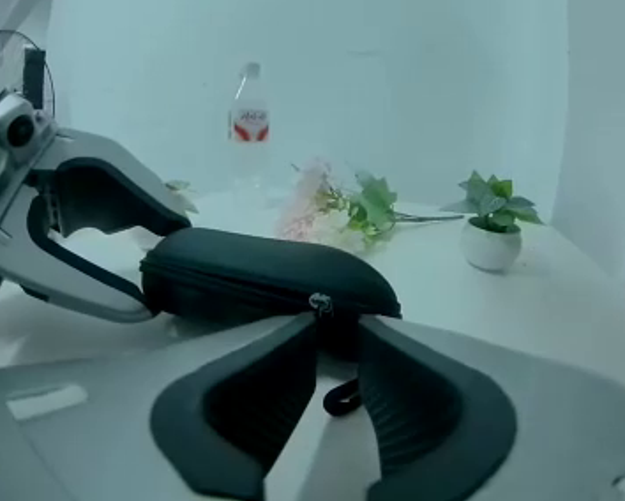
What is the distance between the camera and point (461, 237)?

Roughly 0.251 meters.

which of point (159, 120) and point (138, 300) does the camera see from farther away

Point (159, 120).

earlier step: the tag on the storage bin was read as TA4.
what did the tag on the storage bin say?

the tag on the storage bin said TA4.

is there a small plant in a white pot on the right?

yes, there is

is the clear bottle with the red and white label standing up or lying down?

it's standing upright.

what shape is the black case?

it's long with rounded ends.

